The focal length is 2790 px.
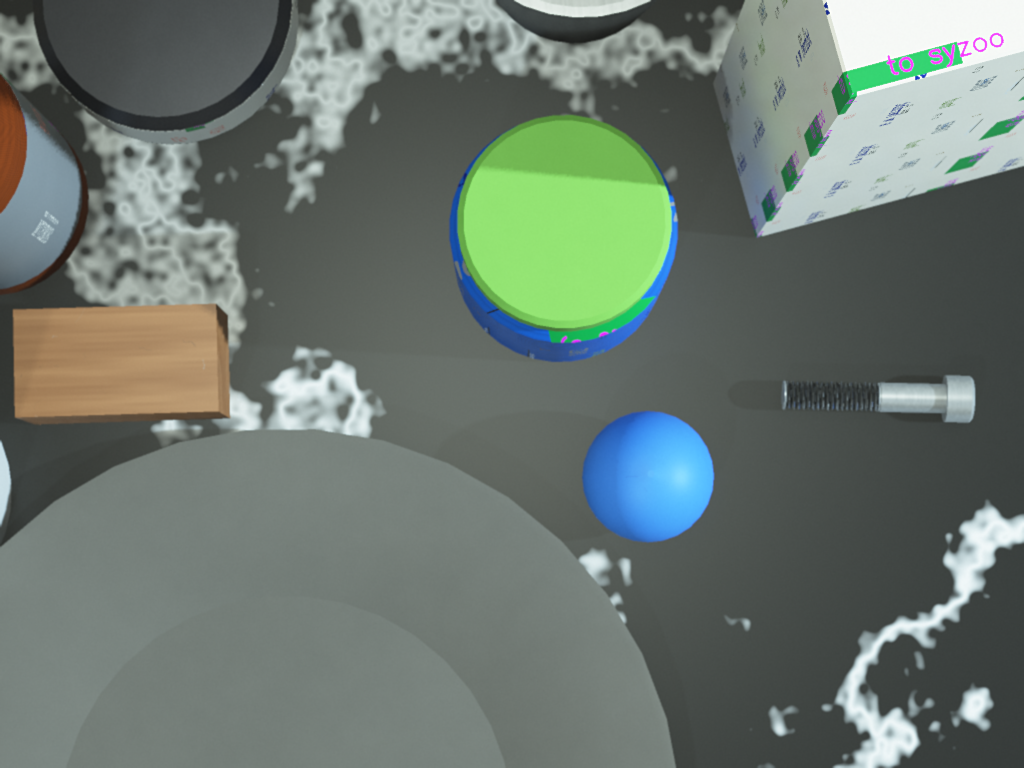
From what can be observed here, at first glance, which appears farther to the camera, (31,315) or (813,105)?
(31,315)

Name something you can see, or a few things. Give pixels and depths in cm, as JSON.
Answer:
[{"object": "ball", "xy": [647, 476], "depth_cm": 88.8}, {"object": "jar", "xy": [562, 237], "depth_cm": 83.9}]

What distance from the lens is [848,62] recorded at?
672 mm

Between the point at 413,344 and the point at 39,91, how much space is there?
15.3 centimetres

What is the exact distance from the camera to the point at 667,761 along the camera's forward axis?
2.975ft

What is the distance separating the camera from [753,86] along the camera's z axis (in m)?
0.84

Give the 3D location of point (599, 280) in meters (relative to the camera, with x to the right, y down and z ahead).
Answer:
(0.026, -0.031, 0.838)

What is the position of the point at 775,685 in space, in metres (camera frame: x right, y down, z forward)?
(0.088, 0.100, 0.926)

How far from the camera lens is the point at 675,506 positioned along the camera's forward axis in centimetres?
89.2

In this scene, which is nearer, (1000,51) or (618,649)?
(1000,51)

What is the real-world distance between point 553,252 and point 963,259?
0.557 ft

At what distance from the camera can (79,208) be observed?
3.019 ft

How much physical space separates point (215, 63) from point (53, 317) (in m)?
0.10

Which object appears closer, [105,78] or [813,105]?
[813,105]

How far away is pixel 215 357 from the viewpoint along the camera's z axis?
2.943ft

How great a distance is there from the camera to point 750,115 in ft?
2.84

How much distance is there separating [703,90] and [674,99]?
1.0 centimetres

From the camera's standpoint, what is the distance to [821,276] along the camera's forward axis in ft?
3.07
